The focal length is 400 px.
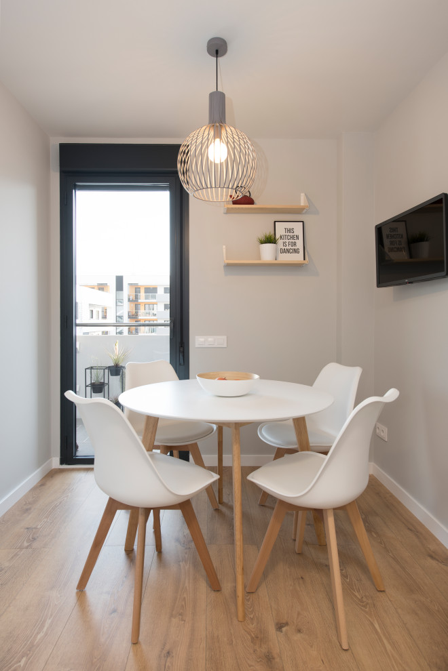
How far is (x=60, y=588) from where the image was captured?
5.67ft

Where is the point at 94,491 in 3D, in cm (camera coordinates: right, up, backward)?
(-87, -105, -274)

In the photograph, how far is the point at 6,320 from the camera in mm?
2488

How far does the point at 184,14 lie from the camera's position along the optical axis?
6.10 feet

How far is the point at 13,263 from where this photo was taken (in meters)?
2.56

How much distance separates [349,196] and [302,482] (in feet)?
7.48

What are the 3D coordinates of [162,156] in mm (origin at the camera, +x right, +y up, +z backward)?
(-474, 1386, -3125)

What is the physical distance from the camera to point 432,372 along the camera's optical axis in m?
2.26

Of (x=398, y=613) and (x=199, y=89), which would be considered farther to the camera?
(x=199, y=89)

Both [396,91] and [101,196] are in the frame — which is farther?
[101,196]

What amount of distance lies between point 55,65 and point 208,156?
1131 mm

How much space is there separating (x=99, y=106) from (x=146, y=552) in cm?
272

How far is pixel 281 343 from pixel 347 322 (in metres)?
0.53

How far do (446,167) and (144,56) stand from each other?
1711mm

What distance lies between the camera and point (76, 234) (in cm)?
326

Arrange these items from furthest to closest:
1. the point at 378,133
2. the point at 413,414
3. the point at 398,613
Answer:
the point at 378,133 > the point at 413,414 > the point at 398,613

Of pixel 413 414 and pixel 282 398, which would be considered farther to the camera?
pixel 413 414

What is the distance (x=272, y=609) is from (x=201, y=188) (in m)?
1.93

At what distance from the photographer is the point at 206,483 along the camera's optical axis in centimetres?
161

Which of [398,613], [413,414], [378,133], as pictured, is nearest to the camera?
[398,613]

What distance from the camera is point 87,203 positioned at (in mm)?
3258

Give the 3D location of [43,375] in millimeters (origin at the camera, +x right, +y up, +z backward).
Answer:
(-1350, -301, -3021)

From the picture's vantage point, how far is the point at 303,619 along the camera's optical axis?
155cm
